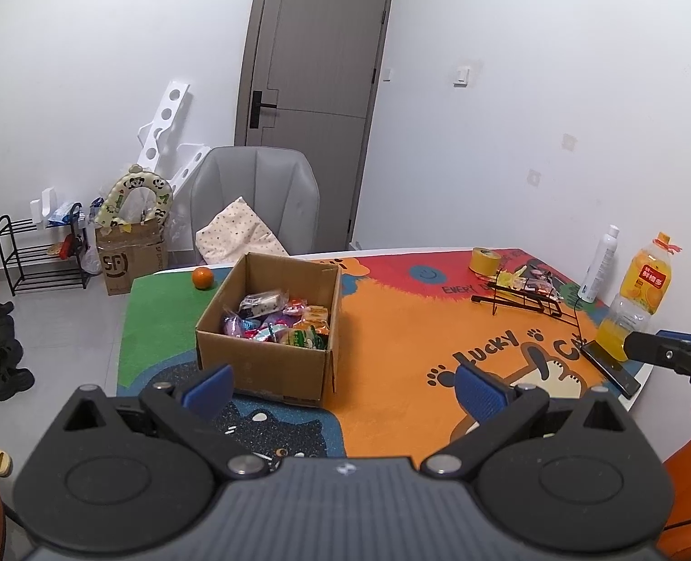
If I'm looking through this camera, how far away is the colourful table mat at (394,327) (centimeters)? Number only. 57.2
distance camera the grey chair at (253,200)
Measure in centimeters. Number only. 119.8
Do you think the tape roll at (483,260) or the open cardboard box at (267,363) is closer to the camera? open cardboard box
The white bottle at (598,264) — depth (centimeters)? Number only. 74.7
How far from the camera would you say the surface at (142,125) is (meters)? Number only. 1.516
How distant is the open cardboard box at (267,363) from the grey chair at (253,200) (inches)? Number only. 37.9
